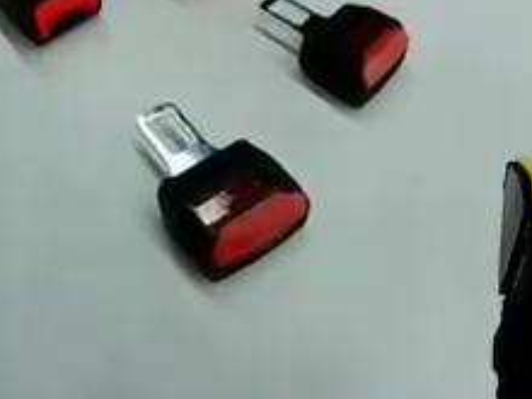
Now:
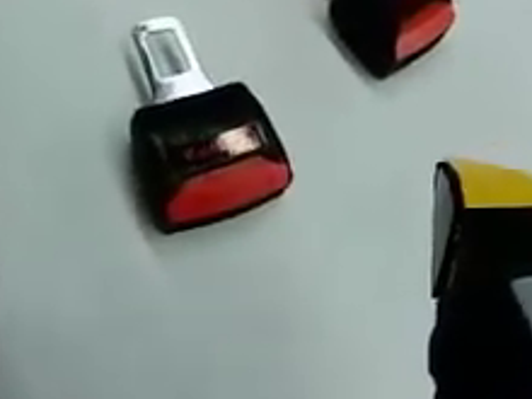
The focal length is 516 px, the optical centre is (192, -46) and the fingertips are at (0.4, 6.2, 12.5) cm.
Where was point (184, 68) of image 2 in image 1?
[190, 143]
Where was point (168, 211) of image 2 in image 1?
[211, 260]
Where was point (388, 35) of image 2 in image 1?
[355, 69]
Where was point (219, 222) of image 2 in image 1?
[258, 259]
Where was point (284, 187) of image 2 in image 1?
[305, 215]
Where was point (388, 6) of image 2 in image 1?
[349, 45]
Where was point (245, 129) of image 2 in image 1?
[260, 175]
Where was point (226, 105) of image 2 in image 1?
[236, 160]
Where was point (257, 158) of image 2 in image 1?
[277, 195]
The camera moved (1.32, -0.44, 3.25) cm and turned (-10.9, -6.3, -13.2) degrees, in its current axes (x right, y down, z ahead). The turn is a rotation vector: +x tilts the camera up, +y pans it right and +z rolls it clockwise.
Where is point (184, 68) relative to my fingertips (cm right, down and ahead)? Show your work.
Same point in image 1: (190, 143)
Lens distortion: too large to triangulate
Depth by eye ≈ 22.1 cm
Right of the camera = (x − centre x) × depth / focal length = (184 − 192) × 22.1 / 516 = -0.3 cm
Down from the camera = (y − centre y) × depth / focal length = (68 − (-46)) × 22.1 / 516 = 4.9 cm
Offset = (right, down, depth) − fingertips = (-0.3, 4.9, 22.1) − (0.4, 6.2, 12.5) = (-0.7, -1.3, 9.6) cm
If I closed now, would that point be between the fingertips? no
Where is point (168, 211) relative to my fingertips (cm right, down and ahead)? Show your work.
Same point in image 1: (211, 260)
Lens distortion: too large to triangulate
Depth by eye ≈ 16.7 cm
Right of the camera ≈ -0.9 cm
Down from the camera ≈ 9.1 cm
Offset = (right, down, depth) − fingertips = (-0.9, 9.1, 16.7) − (0.4, 6.2, 12.5) = (-1.3, 2.9, 4.2) cm
If I closed now, would that point be between the fingertips? no
